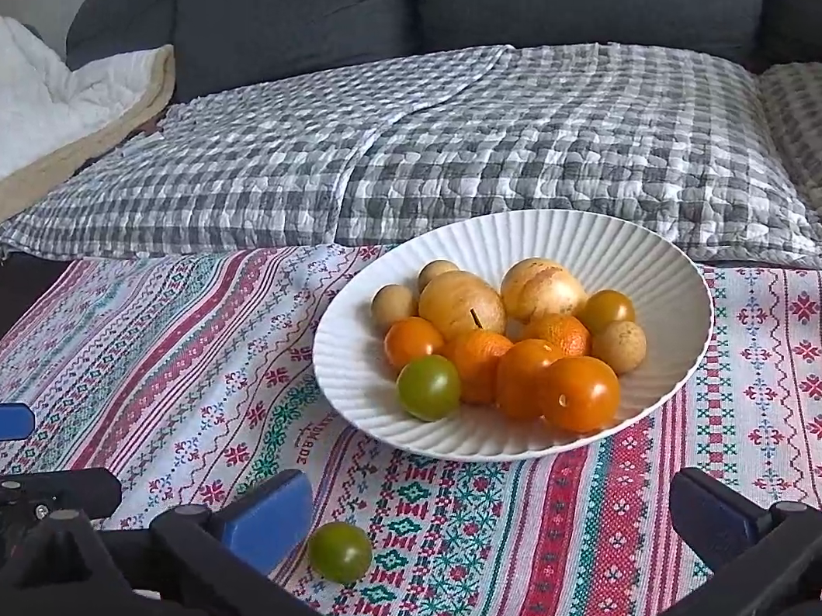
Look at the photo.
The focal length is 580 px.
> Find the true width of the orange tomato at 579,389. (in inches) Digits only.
1.3
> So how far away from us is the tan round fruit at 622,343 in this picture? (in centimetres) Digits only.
26.1
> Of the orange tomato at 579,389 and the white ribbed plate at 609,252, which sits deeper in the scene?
white ribbed plate
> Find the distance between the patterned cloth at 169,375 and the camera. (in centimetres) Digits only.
35.8
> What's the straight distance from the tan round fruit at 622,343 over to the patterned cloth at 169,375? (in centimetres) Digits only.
30.1
